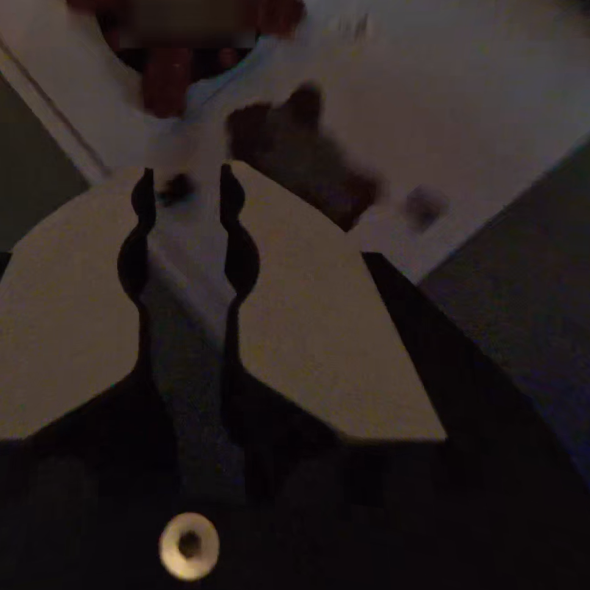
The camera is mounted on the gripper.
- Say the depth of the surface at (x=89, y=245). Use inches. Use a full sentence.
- Measured from the camera, the surface at (x=89, y=245) is 3 in away.
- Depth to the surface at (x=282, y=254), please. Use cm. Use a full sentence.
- The range from the camera to the surface at (x=282, y=254) is 9 cm.
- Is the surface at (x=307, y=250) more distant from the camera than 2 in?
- Yep.
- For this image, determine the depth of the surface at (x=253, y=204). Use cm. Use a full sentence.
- The depth of the surface at (x=253, y=204) is 11 cm.
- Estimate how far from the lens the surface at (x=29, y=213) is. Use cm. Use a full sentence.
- Seen from the camera, the surface at (x=29, y=213) lies at a depth of 16 cm.
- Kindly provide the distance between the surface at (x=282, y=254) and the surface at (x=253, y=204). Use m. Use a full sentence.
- The Euclidean distance from the surface at (x=282, y=254) to the surface at (x=253, y=204) measures 0.02 m.
